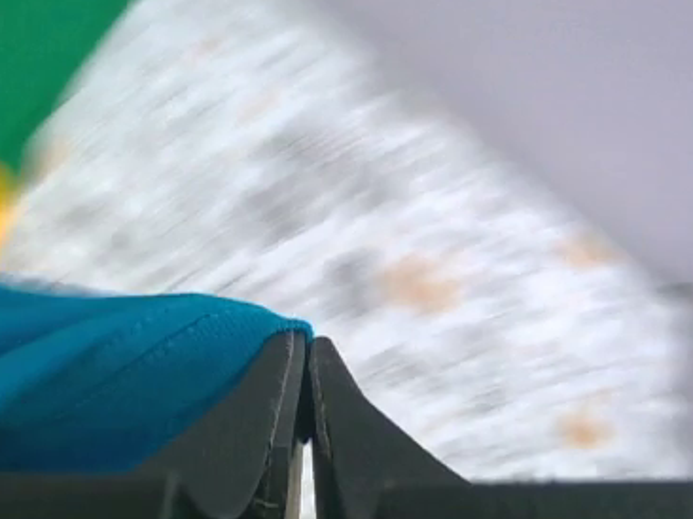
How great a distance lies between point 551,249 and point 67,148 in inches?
21.66

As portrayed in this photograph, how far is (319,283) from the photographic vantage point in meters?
0.579

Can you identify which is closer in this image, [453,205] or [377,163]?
[377,163]

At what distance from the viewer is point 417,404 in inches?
24.45

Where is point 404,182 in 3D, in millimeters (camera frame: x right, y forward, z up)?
(52, 682, 70)

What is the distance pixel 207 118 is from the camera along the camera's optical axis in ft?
1.783

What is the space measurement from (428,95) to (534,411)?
32.5cm

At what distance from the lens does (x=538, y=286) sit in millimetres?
793

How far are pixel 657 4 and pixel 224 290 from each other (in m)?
0.406

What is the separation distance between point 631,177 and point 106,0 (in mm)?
577

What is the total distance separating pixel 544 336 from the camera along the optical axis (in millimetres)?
778

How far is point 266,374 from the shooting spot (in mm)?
114

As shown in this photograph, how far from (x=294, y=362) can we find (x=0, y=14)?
1.322ft

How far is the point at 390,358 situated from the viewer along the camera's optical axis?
61.3 centimetres

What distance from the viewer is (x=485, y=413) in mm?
678

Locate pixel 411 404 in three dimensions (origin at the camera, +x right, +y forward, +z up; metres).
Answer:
(0.053, 0.616, -0.119)

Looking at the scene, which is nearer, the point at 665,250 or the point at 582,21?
the point at 582,21

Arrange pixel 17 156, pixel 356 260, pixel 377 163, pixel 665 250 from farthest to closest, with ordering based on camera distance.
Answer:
pixel 665 250
pixel 377 163
pixel 356 260
pixel 17 156

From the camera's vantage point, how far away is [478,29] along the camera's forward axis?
64.5 centimetres

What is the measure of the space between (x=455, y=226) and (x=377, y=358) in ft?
0.593

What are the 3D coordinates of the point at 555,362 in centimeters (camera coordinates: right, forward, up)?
(21.6, 77.9, -10.7)

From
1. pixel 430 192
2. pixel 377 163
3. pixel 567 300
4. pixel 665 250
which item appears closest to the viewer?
pixel 377 163

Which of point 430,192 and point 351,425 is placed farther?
point 430,192
